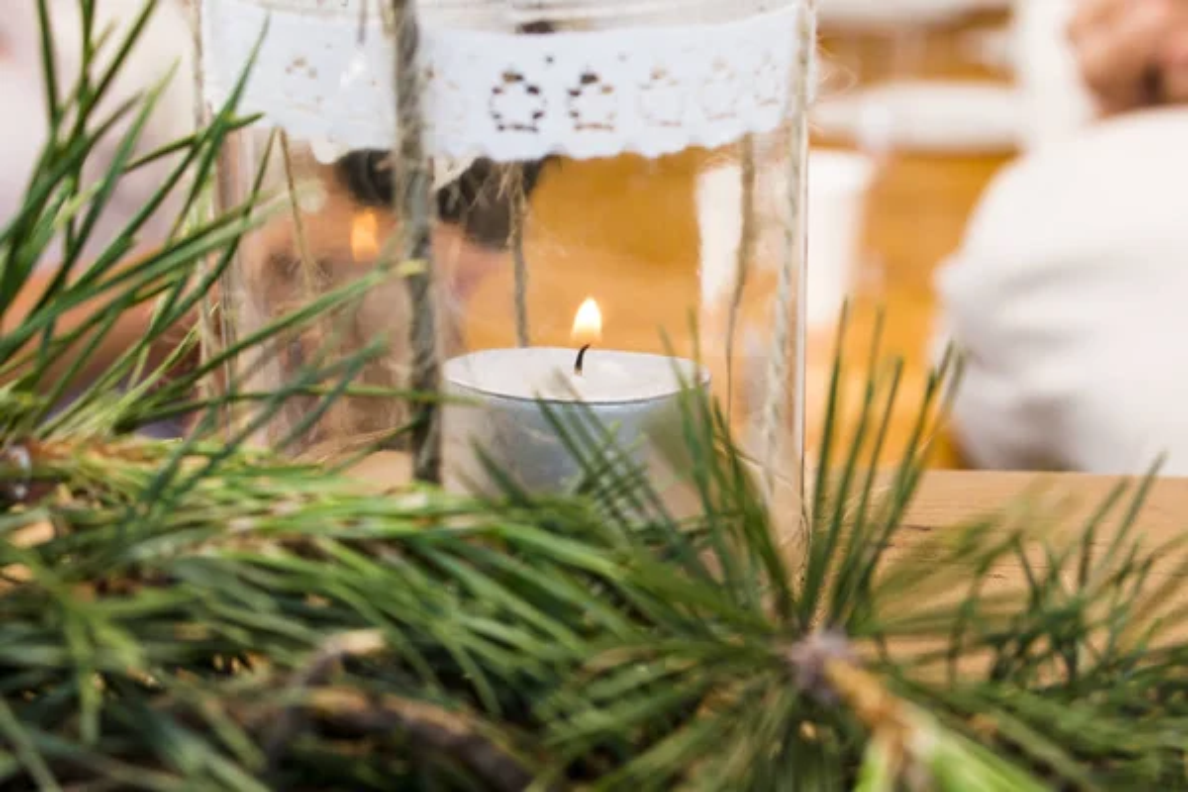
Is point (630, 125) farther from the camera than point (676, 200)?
No
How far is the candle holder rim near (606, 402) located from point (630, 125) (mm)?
Around 40 mm
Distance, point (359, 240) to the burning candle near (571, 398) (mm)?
Around 54 mm
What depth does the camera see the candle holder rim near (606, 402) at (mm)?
Around 270 mm
